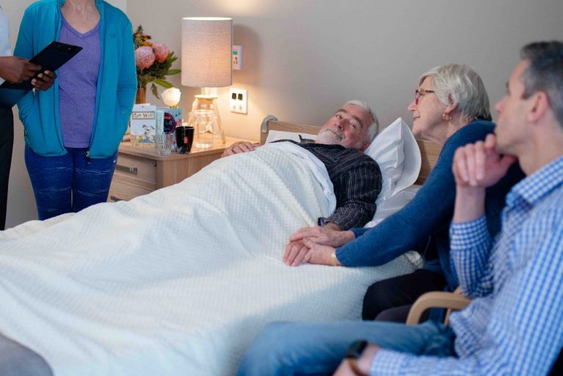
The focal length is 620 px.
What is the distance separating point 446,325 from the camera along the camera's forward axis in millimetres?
1380

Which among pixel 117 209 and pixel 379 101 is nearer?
pixel 117 209

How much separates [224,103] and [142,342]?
216 cm

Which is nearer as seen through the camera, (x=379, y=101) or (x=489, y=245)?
(x=489, y=245)

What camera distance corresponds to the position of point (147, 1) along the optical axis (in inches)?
143

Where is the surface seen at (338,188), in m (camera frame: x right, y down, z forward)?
(0.21, 0.00, 2.27)

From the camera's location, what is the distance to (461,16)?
2.46 meters

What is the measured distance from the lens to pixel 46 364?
50.2 inches

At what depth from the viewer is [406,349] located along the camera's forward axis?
1.27m

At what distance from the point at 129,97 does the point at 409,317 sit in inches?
64.5

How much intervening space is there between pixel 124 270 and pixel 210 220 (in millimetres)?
339

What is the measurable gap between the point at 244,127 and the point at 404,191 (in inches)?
48.7

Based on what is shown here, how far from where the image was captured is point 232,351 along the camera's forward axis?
146cm

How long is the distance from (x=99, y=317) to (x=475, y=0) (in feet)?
6.08

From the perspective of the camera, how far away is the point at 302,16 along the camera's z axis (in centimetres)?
293

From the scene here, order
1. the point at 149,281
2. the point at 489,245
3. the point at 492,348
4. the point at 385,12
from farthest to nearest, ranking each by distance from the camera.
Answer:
the point at 385,12, the point at 149,281, the point at 489,245, the point at 492,348

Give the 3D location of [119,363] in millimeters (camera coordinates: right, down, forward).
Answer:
(-344, 372, 1306)

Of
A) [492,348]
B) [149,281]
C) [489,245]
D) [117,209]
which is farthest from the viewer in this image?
[117,209]

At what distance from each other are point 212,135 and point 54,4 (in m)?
1.02

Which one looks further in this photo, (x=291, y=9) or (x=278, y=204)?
(x=291, y=9)

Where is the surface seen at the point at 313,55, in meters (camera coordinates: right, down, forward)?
(0.15, -0.63, 2.93)

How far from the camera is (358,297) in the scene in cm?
174

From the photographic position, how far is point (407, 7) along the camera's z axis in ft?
8.50
